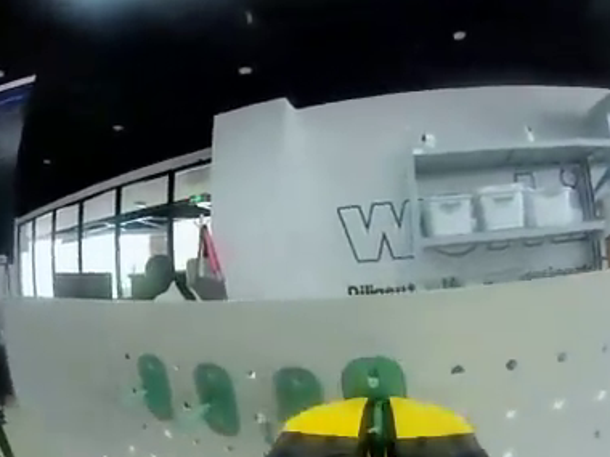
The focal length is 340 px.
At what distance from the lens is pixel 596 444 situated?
99 millimetres

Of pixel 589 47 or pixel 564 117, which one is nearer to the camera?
pixel 589 47

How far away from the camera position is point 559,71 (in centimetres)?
207.0

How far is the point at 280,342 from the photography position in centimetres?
16.1

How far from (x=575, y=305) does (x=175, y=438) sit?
24.4cm

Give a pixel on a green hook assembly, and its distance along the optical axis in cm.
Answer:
[373,377], 11.8 cm

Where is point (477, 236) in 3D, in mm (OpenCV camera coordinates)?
(1012, 44, 1821)

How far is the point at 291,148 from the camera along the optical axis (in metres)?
2.821

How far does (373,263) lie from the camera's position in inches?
103.75

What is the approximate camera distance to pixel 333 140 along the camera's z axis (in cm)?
285.0

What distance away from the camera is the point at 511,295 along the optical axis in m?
0.128

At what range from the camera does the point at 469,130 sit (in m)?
2.445

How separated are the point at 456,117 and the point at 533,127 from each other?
67.3cm

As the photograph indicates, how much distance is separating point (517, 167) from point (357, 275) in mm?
1546

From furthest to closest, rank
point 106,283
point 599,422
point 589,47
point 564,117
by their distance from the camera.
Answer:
1. point 106,283
2. point 564,117
3. point 589,47
4. point 599,422

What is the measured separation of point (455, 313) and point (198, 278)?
8.903 ft

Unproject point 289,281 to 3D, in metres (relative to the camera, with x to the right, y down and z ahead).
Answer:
(-0.124, 0.412, 2.645)

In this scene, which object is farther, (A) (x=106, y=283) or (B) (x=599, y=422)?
(A) (x=106, y=283)
